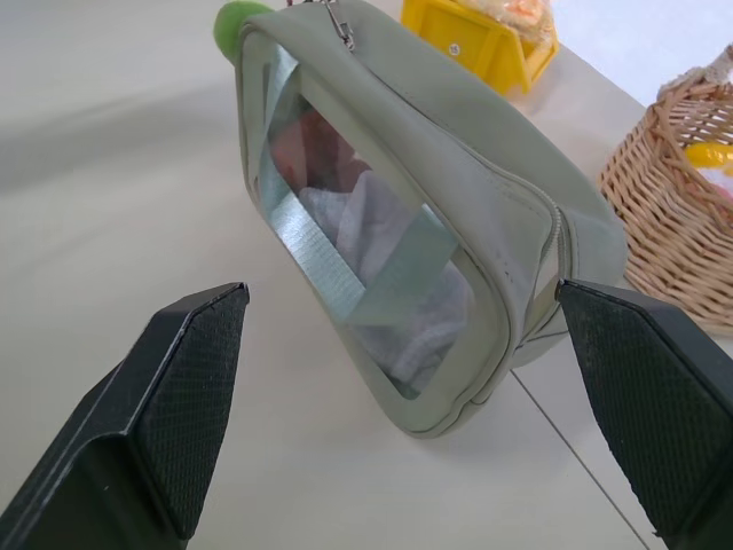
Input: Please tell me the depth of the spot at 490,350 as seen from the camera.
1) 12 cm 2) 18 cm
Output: 2
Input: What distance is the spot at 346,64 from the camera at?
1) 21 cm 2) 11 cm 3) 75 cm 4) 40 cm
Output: 1
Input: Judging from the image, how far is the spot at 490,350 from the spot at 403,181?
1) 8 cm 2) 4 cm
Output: 1
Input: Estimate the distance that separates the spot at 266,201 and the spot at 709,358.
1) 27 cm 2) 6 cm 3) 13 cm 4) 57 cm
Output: 1
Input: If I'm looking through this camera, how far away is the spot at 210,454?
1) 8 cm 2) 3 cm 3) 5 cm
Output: 1
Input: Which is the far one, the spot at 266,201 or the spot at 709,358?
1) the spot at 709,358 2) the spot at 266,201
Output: 2
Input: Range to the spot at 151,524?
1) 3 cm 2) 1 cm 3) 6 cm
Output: 3
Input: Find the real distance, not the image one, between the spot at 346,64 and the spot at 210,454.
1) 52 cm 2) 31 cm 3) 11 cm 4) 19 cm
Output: 4
